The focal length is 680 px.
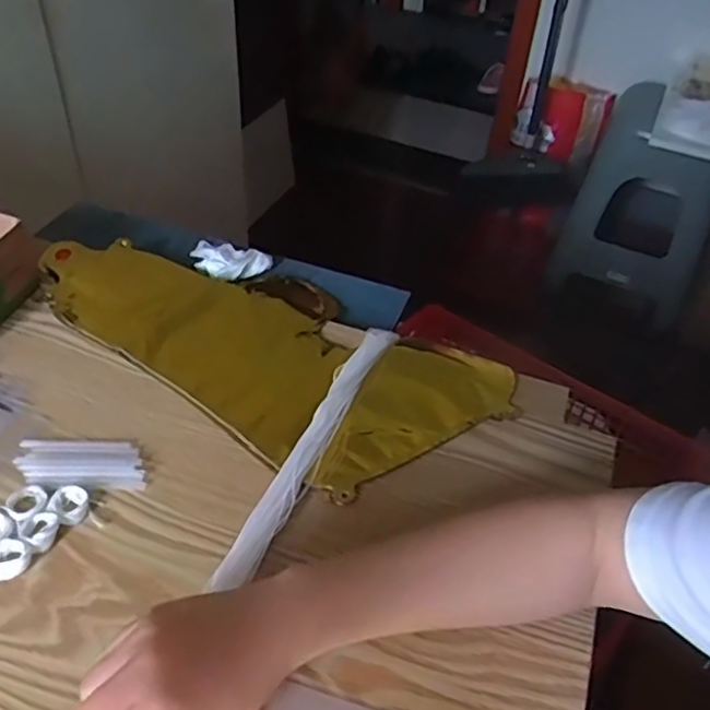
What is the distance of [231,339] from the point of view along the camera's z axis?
59.9cm

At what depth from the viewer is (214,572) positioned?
445 millimetres

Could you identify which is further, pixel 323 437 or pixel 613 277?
pixel 613 277

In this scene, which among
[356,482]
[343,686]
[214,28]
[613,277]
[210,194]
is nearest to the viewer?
[343,686]

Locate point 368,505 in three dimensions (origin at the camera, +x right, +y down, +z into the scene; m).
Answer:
(0.010, 0.108, 0.494)

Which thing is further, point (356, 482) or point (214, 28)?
point (214, 28)

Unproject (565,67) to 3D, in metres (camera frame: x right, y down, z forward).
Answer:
(0.760, -1.041, 2.474)

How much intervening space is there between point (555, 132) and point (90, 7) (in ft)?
4.946

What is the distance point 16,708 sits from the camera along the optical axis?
38.1 cm

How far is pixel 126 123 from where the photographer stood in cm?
164.2

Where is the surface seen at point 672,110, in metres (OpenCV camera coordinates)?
(0.942, -0.725, 2.031)

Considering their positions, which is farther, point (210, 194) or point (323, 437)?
point (210, 194)

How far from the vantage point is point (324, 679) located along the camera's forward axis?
40.1 cm

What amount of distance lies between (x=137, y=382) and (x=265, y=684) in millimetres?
304

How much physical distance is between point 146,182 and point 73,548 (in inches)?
58.24

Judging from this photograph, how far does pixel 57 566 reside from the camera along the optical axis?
443mm

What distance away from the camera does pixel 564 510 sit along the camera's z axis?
40.6 centimetres

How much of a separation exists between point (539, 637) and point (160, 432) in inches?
12.17

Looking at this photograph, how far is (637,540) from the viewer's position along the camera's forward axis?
1.227ft

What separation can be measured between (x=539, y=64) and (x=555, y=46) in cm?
8.5

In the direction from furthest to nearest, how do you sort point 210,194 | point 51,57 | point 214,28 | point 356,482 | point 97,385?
1. point 210,194
2. point 214,28
3. point 51,57
4. point 97,385
5. point 356,482

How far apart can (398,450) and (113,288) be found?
317 mm

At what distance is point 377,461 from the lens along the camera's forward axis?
52.2 cm
